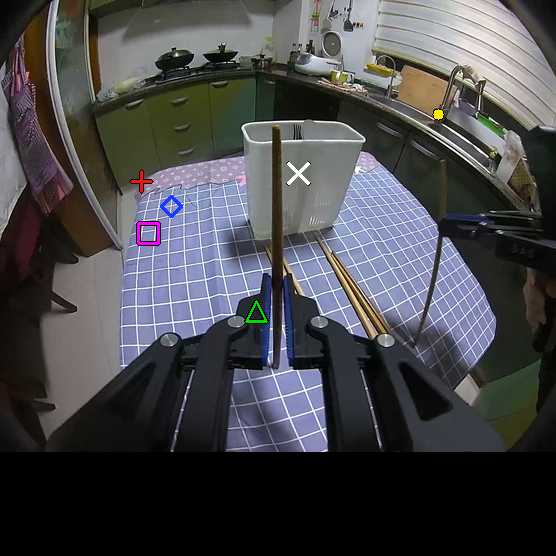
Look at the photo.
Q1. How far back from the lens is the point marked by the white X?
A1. 0.243 meters

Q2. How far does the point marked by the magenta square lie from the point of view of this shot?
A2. 0.317 meters

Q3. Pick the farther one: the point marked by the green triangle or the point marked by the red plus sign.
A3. the point marked by the red plus sign

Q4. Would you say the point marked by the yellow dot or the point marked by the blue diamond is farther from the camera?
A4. the point marked by the yellow dot

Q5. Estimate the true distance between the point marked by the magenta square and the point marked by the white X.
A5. 0.264 meters

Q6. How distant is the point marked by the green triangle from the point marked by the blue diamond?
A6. 0.345 meters

